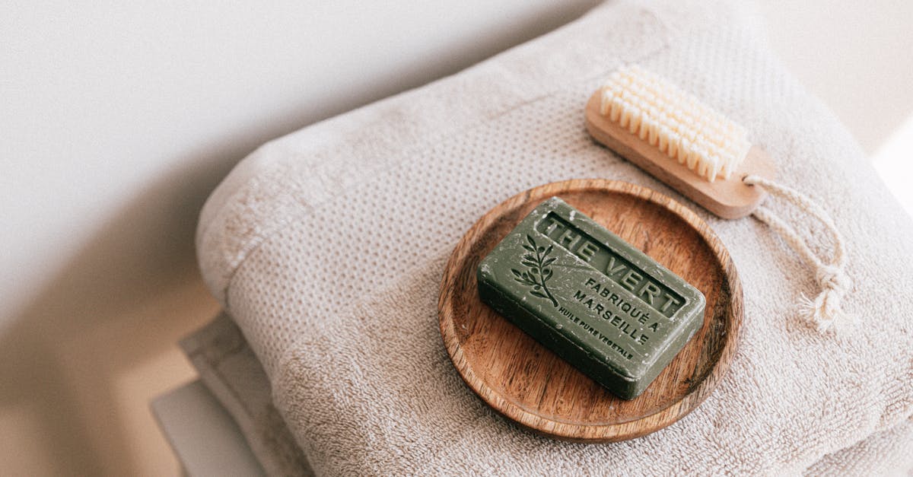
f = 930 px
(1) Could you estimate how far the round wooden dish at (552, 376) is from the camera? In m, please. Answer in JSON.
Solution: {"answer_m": 0.395}
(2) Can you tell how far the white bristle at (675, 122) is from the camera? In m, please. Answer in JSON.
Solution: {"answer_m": 0.446}
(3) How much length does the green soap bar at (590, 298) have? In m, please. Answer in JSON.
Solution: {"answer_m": 0.088}
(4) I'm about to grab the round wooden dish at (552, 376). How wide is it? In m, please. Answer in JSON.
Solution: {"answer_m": 0.127}
